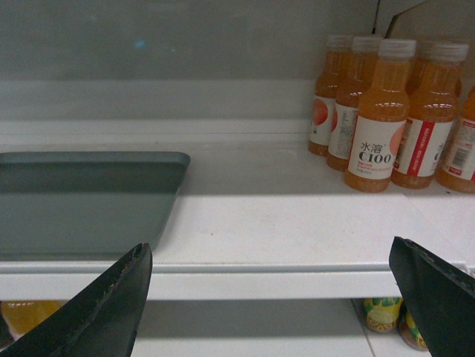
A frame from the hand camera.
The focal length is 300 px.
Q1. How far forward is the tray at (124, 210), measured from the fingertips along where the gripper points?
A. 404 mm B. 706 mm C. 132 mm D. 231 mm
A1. D

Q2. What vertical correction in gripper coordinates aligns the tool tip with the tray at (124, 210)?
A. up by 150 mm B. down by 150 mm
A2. B

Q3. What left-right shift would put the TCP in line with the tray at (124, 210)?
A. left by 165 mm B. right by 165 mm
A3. A

